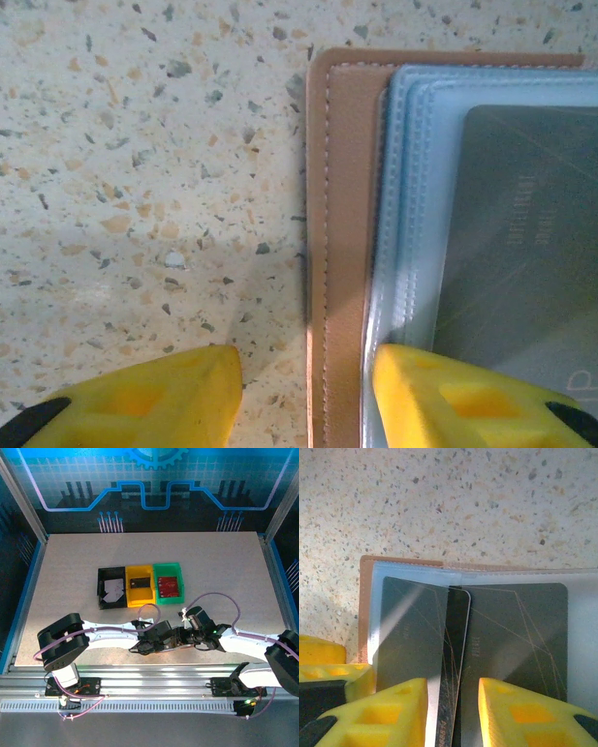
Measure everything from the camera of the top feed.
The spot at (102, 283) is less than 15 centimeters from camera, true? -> yes
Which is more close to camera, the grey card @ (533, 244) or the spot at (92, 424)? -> spot at (92, 424)
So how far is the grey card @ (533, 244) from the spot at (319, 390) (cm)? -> 6.0
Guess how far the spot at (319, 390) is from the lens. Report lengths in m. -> 0.093
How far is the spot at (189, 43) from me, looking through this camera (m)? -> 0.071
